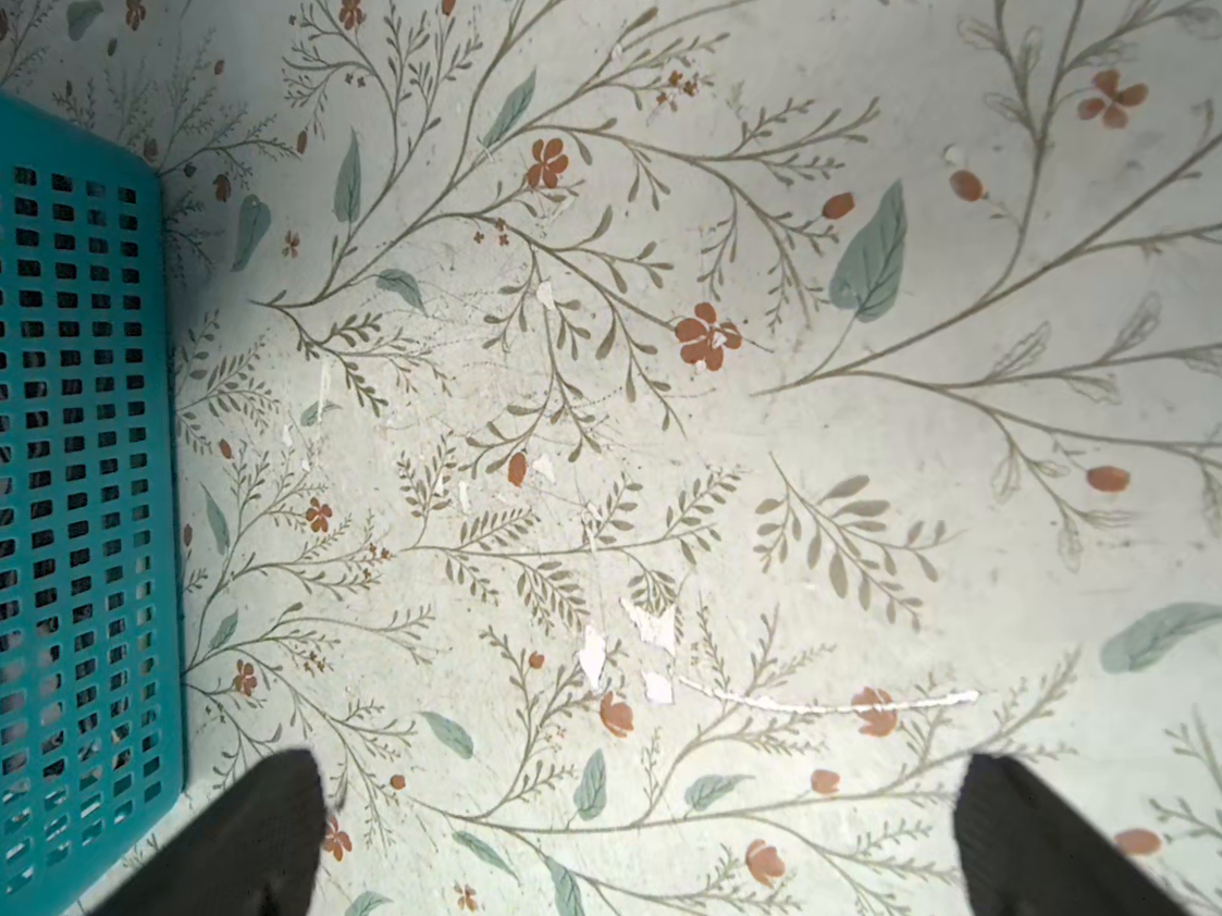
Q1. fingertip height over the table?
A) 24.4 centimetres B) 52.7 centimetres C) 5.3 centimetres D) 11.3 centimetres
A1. D

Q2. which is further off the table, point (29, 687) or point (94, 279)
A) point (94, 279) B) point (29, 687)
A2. B

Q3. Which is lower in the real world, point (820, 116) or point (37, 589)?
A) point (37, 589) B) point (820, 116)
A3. B

